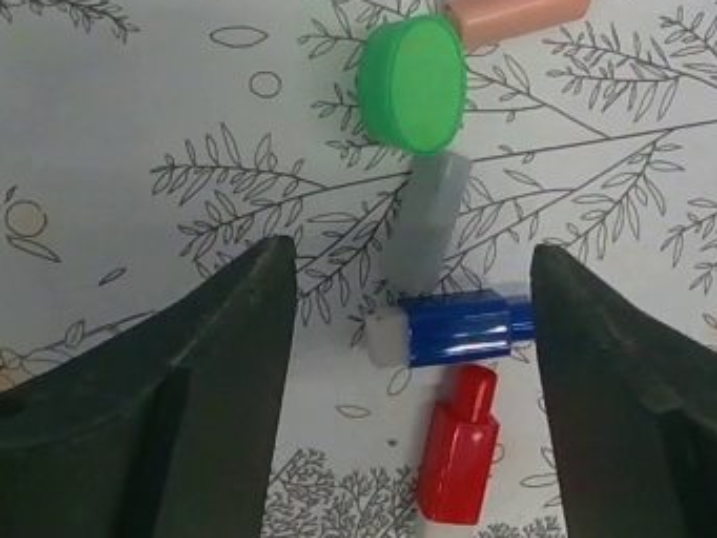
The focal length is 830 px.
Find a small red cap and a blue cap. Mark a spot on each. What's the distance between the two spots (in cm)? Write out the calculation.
Small red cap: at (459, 446), depth ≈ 18.0 cm
Blue cap: at (467, 326), depth ≈ 17.7 cm
Difference across the image ≈ 2.7 cm
Depth difference = 18.0 - 17.7 = 0.3 cm
Total distance = √(difference across the image² + depth difference²) = √(2.7² + 0.3²) = 2.7 cm
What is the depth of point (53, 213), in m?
0.17
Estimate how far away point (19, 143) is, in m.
0.16
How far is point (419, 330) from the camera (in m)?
0.17
